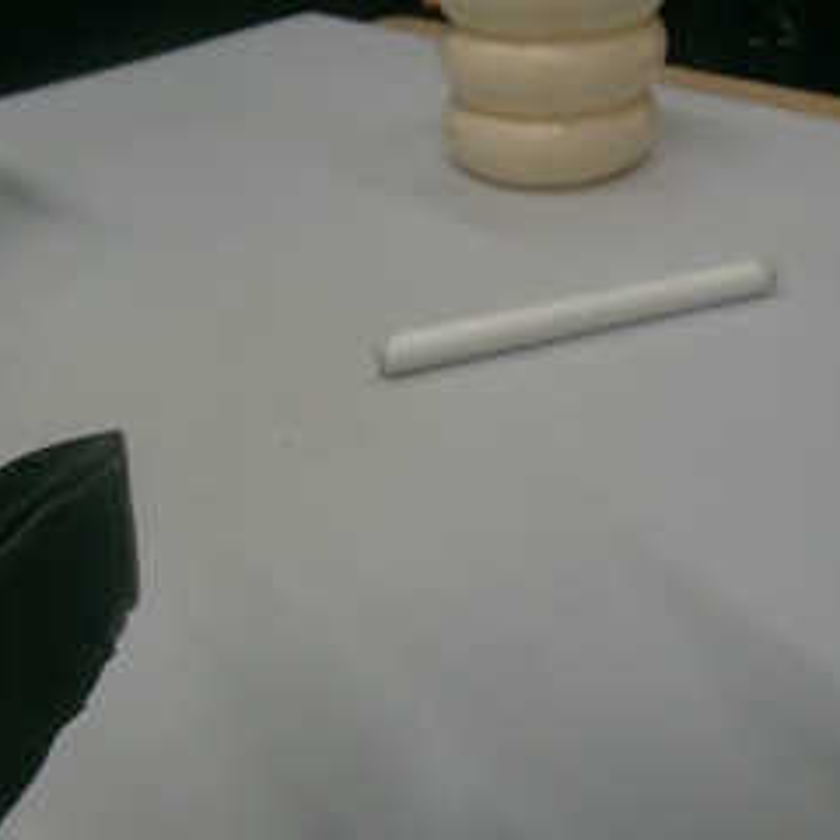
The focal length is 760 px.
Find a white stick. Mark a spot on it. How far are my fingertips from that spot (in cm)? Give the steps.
Where the fingertips would meet: pixel (485, 464), depth ~ 11.2 cm
White stick: pixel (575, 316), depth ~ 26.1 cm
Ahead = object depth - fingertip depth = 26.1 - 11.2 = 14.9 cm
Right of the fingertips ~ 4.2 cm
Down from the fingertips ~ -4.2 cm
Straight-line distance = sqrt(ahead**2 + right**2 + down**2) = sqrt(14.9**2 + 4.2**2 + (-4.2)**2) = 16.0 cm
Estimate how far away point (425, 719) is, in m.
0.163
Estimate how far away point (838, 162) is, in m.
0.364
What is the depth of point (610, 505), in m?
0.206
